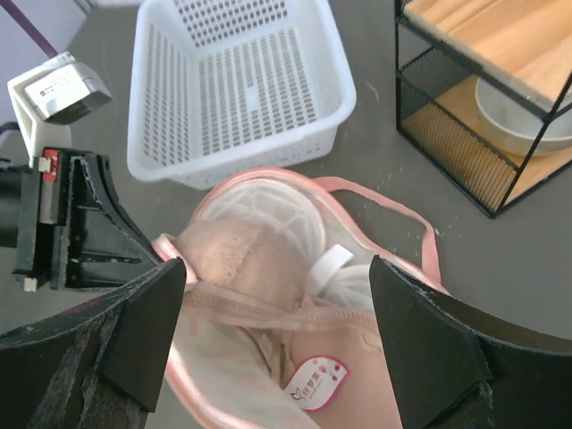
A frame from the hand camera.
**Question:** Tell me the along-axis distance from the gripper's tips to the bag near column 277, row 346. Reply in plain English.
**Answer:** Still 1.6in.

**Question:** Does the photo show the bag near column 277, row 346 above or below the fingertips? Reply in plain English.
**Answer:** The bag near column 277, row 346 appears below the fingertips in the photo.

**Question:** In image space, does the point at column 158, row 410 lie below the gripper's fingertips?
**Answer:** Yes.

